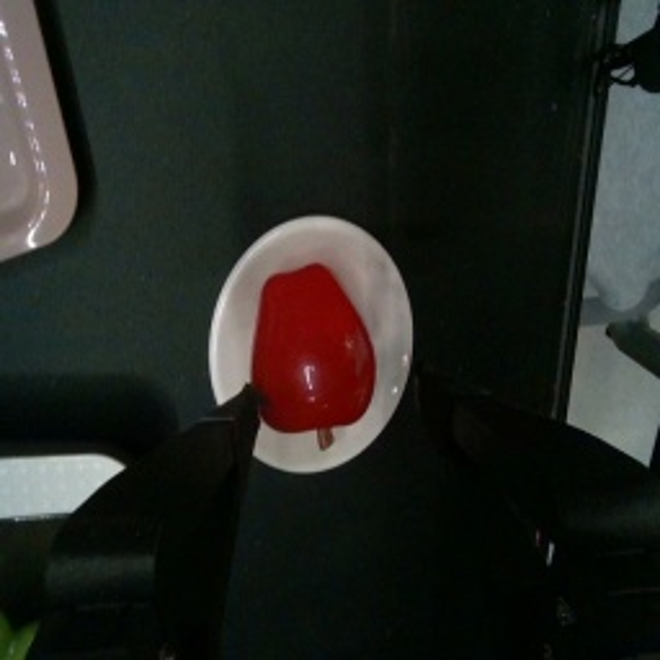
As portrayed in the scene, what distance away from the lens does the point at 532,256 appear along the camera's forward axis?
21.3 cm

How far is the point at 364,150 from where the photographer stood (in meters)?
0.181

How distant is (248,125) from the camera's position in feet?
0.552

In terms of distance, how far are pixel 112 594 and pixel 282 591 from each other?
191 mm

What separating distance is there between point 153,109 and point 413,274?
0.419 ft

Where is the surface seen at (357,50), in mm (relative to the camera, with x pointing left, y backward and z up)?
(-11, -170, 90)

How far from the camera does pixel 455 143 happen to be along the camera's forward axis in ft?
0.618

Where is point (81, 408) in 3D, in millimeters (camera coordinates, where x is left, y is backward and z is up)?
(115, -185, -26)

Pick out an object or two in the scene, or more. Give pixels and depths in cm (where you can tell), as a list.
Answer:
- apple (315, 349)
- little white dish (241, 282): 18.0 cm

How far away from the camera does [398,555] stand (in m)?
0.253

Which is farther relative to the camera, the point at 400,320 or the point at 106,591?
the point at 400,320

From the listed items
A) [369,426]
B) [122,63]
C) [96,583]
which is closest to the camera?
[96,583]

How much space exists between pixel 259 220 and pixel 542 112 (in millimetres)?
142

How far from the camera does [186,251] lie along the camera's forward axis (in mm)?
176

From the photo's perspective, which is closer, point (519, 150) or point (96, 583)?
point (96, 583)

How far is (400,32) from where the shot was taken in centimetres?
17.1

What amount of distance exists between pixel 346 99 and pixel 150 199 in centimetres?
8.9

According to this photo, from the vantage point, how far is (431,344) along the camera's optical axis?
0.215 m
